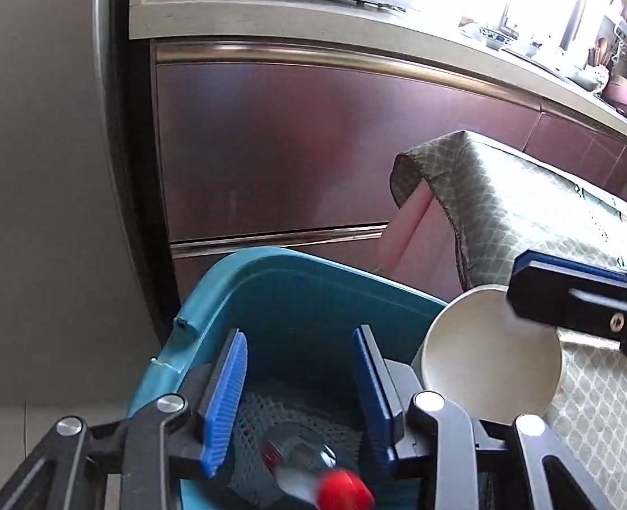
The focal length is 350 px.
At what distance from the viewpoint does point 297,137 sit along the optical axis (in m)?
0.473

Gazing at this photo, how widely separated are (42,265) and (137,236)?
0.482 ft

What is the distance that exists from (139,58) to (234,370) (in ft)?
1.327

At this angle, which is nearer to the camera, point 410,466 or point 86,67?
point 410,466

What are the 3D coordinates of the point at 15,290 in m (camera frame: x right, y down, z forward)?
(-0.425, 0.054, 0.362)

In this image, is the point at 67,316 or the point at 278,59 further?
the point at 67,316

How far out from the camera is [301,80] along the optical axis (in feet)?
1.340

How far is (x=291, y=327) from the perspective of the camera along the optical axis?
278mm

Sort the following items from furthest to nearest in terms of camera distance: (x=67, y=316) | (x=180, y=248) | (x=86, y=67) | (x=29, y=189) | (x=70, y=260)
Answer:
(x=180, y=248)
(x=67, y=316)
(x=70, y=260)
(x=29, y=189)
(x=86, y=67)

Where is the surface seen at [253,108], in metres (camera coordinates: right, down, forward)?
(-0.076, -0.189, 0.417)

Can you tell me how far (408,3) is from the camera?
54.5 centimetres

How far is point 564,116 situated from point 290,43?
66.8cm

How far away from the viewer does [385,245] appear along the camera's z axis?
482mm

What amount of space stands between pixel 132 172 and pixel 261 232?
0.814 ft

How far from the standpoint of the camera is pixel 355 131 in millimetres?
496

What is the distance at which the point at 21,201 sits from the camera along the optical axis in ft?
0.933

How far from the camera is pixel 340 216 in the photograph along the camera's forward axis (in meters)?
0.622

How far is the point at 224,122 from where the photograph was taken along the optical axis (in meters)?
0.420

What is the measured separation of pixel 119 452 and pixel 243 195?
19.00 inches

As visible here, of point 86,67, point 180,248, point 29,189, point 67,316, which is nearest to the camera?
point 86,67

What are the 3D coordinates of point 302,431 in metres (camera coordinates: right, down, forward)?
(-0.008, 0.151, 0.272)

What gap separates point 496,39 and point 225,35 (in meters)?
0.606

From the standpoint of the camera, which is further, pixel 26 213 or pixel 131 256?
pixel 131 256
